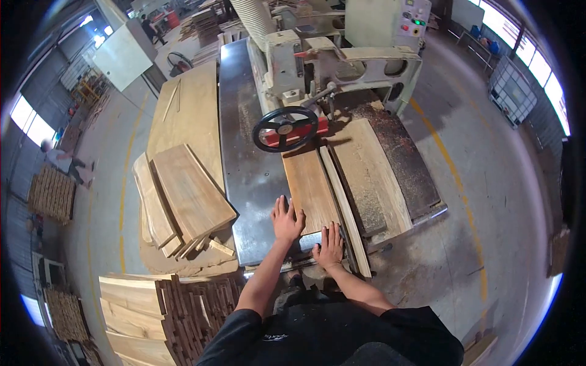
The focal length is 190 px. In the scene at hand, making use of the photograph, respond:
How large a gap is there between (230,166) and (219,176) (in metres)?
0.070

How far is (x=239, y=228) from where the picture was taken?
69.9cm

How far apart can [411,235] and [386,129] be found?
1.073 m

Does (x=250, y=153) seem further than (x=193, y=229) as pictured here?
Yes

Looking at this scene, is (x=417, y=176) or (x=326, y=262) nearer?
(x=326, y=262)

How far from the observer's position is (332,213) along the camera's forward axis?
65.6 centimetres

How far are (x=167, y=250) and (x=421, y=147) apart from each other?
219.1 cm

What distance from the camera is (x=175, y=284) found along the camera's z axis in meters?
0.544

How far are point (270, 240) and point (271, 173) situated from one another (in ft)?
0.875

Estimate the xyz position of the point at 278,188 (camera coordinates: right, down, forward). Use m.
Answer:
(-0.043, 0.020, 0.734)

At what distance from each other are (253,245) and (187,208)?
295 mm

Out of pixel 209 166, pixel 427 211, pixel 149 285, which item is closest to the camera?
pixel 149 285

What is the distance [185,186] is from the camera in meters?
0.712

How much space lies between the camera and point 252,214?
0.709 metres

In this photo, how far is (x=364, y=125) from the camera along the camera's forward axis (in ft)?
2.550

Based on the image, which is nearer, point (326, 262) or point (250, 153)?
point (326, 262)

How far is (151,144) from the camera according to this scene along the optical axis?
94.4 cm

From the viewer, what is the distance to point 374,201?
0.674 m

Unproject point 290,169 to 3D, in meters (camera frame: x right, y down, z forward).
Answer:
(0.007, -0.057, 0.736)

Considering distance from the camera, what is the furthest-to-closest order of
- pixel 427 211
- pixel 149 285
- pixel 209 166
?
1. pixel 209 166
2. pixel 427 211
3. pixel 149 285

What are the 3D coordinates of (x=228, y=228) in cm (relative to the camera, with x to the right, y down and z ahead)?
(-25.5, 18.7, 73.9)

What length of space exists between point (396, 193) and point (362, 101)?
0.526m

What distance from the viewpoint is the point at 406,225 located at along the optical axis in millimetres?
611
